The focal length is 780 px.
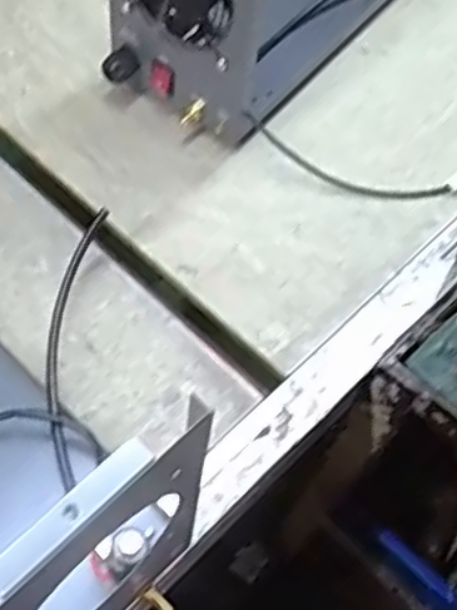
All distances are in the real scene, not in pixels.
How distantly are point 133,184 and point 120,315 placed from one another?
139 mm

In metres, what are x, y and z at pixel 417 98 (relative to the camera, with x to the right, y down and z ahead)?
(0.188, -0.207, 0.805)

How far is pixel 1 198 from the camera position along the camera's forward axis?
2.240ft

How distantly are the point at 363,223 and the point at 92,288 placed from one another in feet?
0.82

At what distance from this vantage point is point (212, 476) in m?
0.58

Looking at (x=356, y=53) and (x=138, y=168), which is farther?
(x=356, y=53)

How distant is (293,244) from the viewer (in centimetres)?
69.3

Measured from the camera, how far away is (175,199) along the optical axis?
0.70 meters

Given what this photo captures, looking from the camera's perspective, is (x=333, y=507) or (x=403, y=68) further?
(x=333, y=507)

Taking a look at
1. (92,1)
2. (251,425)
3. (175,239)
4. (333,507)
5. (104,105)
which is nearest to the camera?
(251,425)

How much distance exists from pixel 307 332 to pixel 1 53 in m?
0.43

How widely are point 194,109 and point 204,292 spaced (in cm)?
18.1

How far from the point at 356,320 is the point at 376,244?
8.4 centimetres

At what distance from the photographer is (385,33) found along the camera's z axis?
840 millimetres

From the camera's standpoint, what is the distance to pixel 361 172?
0.75 m

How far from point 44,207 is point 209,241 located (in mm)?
148

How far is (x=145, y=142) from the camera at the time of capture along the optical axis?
741mm

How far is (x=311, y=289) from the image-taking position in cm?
67.3

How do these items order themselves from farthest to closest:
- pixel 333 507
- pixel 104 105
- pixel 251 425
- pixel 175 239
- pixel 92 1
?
1. pixel 333 507
2. pixel 92 1
3. pixel 104 105
4. pixel 175 239
5. pixel 251 425

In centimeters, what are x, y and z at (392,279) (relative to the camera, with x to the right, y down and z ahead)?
(13.9, -2.1, 68.6)

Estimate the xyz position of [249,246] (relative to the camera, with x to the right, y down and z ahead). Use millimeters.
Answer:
(18, -51, 686)

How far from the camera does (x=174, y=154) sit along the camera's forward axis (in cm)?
73.6

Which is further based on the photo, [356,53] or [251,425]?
[356,53]
